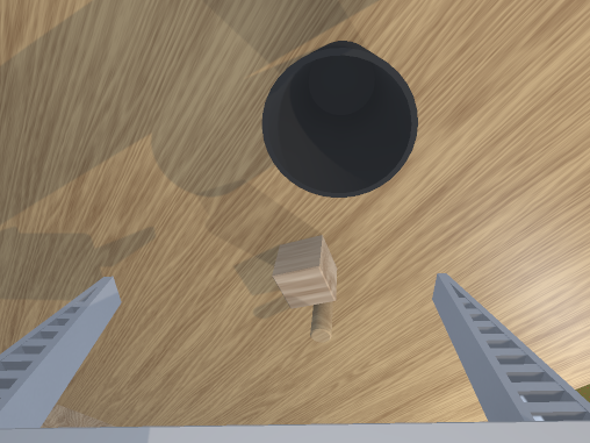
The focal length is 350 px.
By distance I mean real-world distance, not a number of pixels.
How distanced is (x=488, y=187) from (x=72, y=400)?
687mm

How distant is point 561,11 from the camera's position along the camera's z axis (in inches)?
8.01

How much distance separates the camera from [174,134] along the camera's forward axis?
286 millimetres

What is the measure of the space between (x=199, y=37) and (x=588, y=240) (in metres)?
0.36

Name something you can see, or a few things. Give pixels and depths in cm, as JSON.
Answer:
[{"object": "block", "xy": [306, 272], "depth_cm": 29.8}, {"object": "cylinder", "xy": [322, 322], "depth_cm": 31.7}, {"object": "cup", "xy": [339, 121], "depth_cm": 24.8}]

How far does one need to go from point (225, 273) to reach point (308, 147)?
0.21m

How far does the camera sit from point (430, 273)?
339 millimetres

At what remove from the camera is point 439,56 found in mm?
227

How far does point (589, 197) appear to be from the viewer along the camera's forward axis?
271 millimetres

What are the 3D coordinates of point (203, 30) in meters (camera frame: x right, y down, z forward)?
(-0.062, -0.131, 0.238)

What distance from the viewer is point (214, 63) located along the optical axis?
24.9 cm

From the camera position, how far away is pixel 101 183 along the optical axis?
325 millimetres

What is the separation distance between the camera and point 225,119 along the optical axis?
0.895ft

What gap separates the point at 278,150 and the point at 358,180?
0.154 ft

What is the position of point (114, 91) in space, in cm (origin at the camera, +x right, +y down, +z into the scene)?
(-13.9, -10.1, 27.1)
